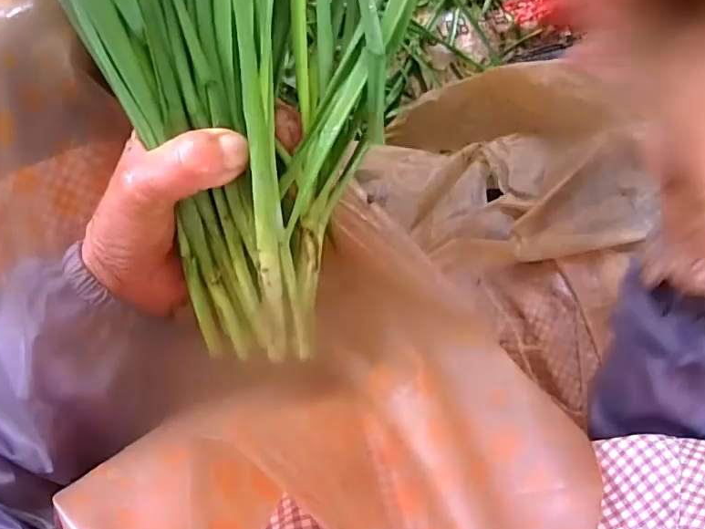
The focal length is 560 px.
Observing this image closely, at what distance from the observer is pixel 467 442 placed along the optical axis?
21.8cm

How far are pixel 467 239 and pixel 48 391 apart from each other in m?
0.35

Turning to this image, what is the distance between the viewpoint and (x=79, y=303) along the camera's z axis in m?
0.23

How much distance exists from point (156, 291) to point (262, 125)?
0.10 metres

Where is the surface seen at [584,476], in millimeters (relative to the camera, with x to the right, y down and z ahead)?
(104, 95, 220)

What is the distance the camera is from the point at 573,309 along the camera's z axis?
37.8 cm

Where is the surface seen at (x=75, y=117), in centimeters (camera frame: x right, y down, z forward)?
(-13.8, -7.3, 24.8)

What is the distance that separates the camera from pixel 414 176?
20.95 inches

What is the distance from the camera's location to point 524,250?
40.3cm

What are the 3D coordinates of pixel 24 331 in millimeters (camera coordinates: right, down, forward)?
(-144, 34, 217)

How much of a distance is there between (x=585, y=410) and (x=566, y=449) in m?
0.17

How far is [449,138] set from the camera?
57.5cm

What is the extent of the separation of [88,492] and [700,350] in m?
0.29

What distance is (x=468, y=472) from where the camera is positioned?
205 mm

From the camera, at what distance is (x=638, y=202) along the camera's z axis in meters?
0.36

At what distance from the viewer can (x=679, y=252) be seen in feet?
0.81
